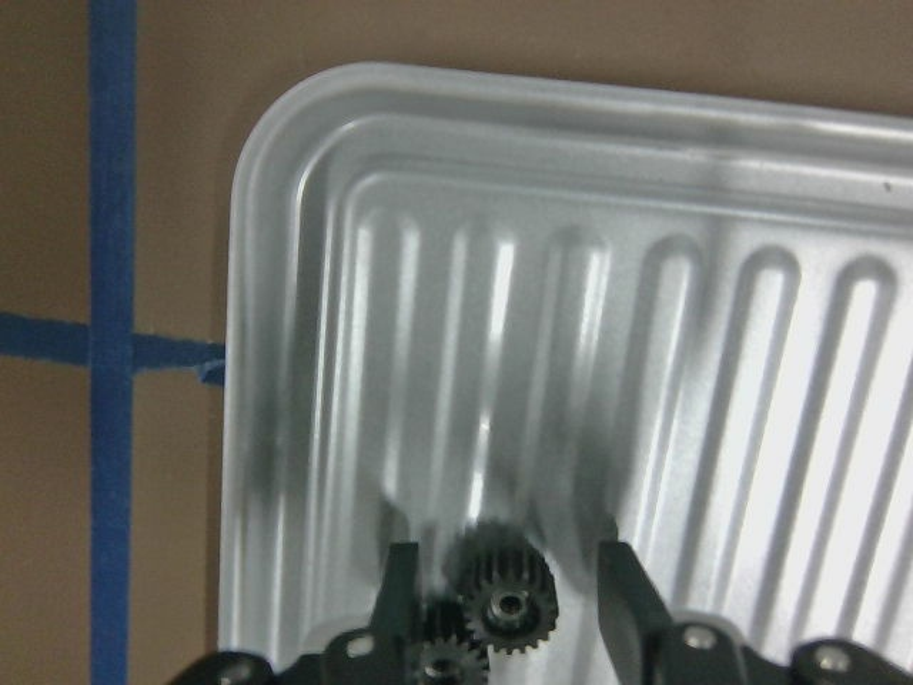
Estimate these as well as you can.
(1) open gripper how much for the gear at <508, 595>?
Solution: Best guess: 2.0 cm.
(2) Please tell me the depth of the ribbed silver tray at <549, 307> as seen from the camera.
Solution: Estimated at 14.4 cm.
